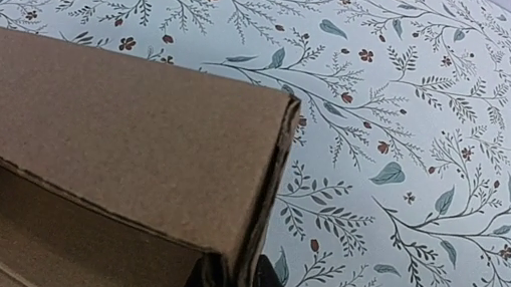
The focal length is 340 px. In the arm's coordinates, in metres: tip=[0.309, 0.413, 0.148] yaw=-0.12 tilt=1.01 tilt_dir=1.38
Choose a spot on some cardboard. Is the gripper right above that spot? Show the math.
Cardboard: pixel (148, 165)
Going straight down, the gripper lands at: (211, 281)
Error right in the picture: about -0.019 m
Error up in the picture: about 0.017 m
Picture right, in the arm's axes = (cos(yaw), sin(yaw)) = (cos(-0.12), sin(-0.12)) = (0.993, -0.120)
Picture up, in the arm's axes = (-sin(yaw), cos(yaw)) = (0.120, 0.993)
Move = error right * picture right + error up * picture up = -0.019 * (0.993, -0.120) + 0.017 * (0.120, 0.993) = (-0.017, 0.019) m
Target = tip + move = (0.309, 0.413) + (-0.017, 0.019) = (0.292, 0.432) m
Length of the move = sqrt((-0.017)^2 + 0.019^2) = 0.025 m
Lined up (within 0.02 m)? 0.025 >= 0.02, so no
